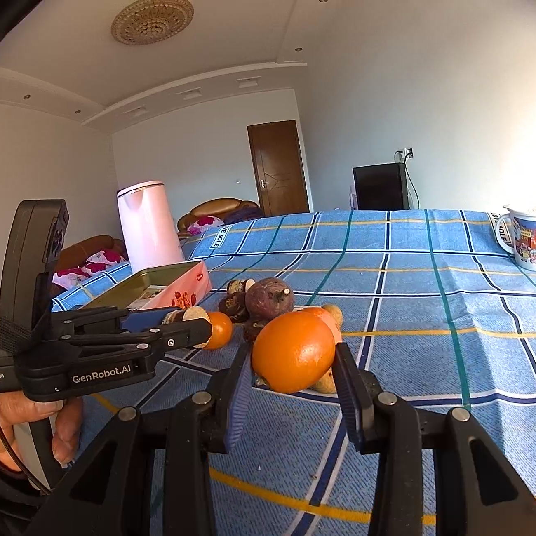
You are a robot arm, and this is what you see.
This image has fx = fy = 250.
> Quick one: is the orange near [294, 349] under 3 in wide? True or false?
True
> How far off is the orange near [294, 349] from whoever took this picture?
Roughly 3.9 in
